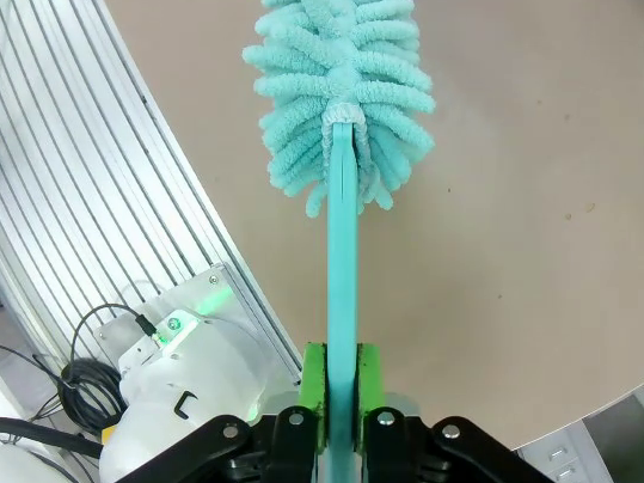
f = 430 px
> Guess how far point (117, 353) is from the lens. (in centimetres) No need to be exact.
~58 cm
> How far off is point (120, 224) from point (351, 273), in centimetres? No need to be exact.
~47 cm
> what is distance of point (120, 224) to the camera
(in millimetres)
~517 mm
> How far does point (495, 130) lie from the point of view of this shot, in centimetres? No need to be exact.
~31 cm
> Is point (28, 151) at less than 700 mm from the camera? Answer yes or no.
Yes
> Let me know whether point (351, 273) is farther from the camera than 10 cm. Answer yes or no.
Yes
